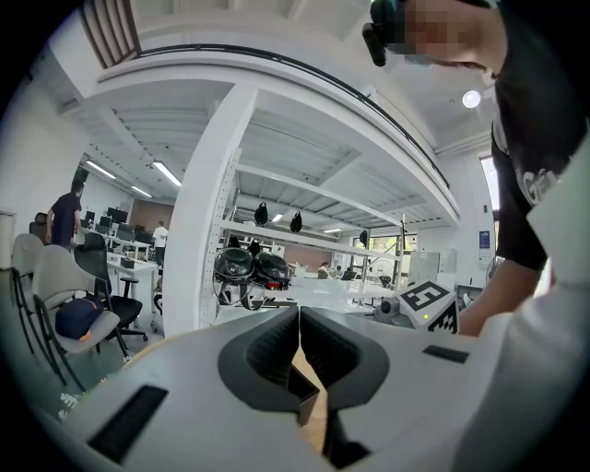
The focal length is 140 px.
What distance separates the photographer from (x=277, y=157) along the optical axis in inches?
85.64

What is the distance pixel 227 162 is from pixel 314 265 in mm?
6078

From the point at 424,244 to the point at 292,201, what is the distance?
4568mm

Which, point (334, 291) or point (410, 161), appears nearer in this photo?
point (334, 291)

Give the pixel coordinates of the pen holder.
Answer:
(306,406)

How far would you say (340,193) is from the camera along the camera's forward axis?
3.138 metres

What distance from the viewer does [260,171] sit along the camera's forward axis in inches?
37.13

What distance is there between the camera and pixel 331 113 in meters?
1.074

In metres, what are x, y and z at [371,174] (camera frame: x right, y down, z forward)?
(1.351, -1.123, 2.217)

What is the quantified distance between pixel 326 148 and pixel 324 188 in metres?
1.104

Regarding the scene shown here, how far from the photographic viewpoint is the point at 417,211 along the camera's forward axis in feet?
10.462

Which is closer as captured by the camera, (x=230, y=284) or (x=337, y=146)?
(x=230, y=284)

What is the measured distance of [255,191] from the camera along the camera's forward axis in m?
1.365

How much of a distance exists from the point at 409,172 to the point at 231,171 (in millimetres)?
2208

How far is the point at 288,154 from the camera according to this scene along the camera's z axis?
6.831 ft

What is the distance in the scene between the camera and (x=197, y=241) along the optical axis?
70.2 centimetres

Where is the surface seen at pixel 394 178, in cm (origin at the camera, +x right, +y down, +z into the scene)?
(178.1, -107.5, 214.8)

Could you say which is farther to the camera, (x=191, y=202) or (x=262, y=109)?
(x=262, y=109)
